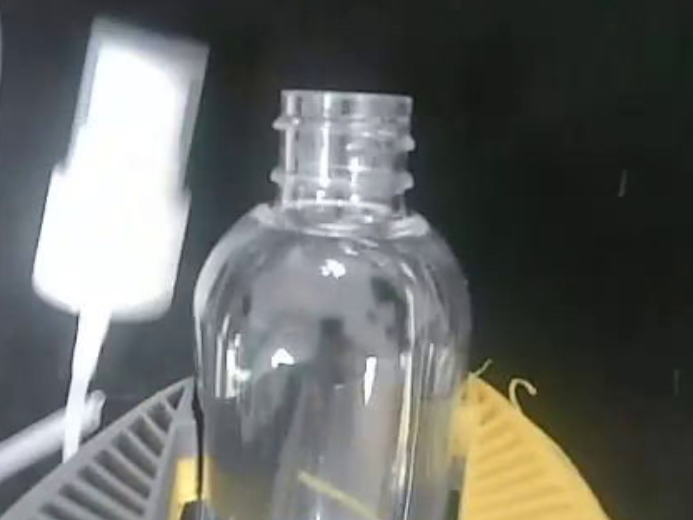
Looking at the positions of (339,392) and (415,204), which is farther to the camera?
(415,204)

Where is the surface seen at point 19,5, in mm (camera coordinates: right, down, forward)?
(-57, -45, 133)

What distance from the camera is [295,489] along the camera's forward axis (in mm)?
106

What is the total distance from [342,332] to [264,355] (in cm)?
1.2

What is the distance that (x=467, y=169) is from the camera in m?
0.14

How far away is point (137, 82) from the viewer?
0.14 meters

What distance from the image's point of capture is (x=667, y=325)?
0.16 meters

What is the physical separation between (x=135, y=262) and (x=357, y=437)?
6.3 centimetres

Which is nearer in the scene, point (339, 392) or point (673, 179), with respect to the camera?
point (339, 392)

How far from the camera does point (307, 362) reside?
10.6 cm

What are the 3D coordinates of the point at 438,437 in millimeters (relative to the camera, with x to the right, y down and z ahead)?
(14, 27, 113)

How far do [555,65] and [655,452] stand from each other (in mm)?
86

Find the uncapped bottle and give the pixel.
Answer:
(334, 287)

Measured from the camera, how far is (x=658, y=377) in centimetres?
16.0

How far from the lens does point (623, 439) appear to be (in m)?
0.16

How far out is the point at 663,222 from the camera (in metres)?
0.15
